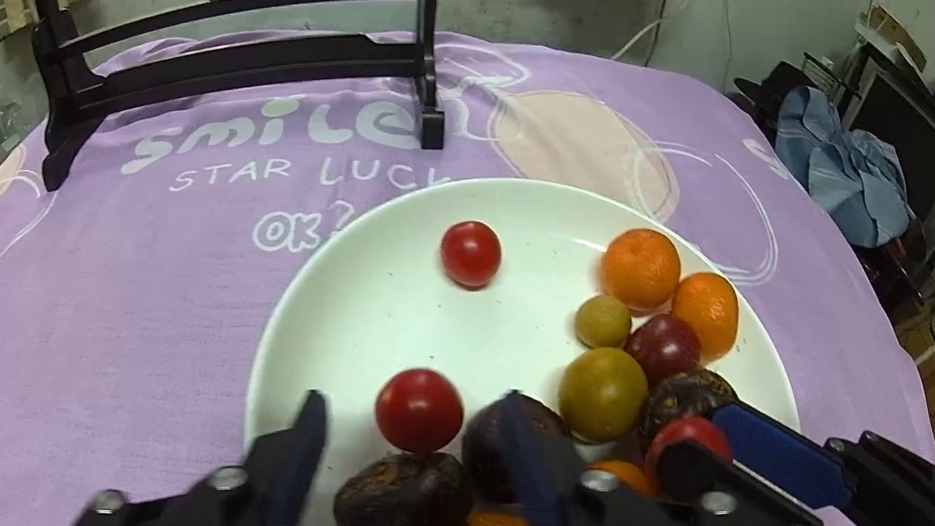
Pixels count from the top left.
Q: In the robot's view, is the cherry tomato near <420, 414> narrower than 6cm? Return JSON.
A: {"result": true}
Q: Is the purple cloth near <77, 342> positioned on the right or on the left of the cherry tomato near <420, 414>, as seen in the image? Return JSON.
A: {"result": "left"}
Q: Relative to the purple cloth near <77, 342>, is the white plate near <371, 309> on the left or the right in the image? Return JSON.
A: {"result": "right"}
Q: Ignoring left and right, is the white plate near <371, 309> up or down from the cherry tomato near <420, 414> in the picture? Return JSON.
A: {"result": "up"}
